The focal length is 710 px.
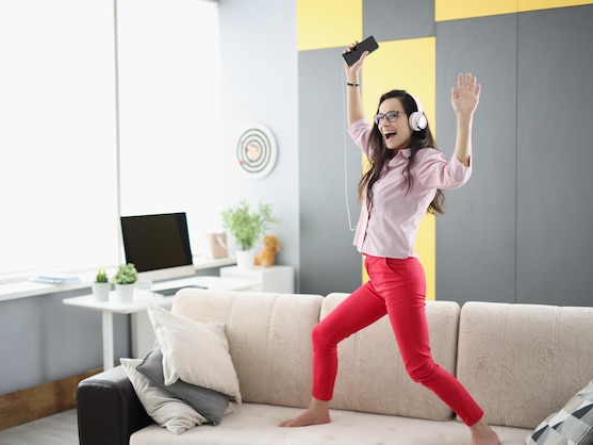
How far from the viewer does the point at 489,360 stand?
8.61 feet

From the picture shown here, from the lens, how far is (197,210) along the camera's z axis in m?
5.64

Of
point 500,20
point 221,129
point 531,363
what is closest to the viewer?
point 531,363

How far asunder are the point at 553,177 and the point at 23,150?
10.6 ft

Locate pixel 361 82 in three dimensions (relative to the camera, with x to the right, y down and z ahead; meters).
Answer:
(0.46, -0.99, 5.05)

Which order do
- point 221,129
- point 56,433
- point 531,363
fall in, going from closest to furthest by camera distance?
1. point 531,363
2. point 56,433
3. point 221,129

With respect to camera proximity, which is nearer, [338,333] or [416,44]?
[338,333]

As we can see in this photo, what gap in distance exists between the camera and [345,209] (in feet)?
16.9

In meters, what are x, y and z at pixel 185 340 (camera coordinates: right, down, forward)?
(-0.43, 0.45, 2.76)

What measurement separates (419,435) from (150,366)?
3.33ft

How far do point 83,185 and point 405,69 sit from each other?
2285mm

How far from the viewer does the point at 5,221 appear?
413 centimetres

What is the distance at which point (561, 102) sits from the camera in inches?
174

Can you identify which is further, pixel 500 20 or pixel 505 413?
pixel 500 20

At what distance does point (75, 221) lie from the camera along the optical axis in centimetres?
457

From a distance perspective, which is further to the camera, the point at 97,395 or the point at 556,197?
the point at 556,197

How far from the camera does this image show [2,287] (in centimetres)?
396

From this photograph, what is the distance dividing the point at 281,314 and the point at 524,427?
1037mm

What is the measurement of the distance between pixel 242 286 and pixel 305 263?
2.98ft

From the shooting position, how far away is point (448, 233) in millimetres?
4782

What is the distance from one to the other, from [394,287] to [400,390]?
45 cm

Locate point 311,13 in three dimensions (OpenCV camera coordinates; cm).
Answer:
(11, -154, 526)

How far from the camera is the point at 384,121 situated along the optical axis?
2666 mm
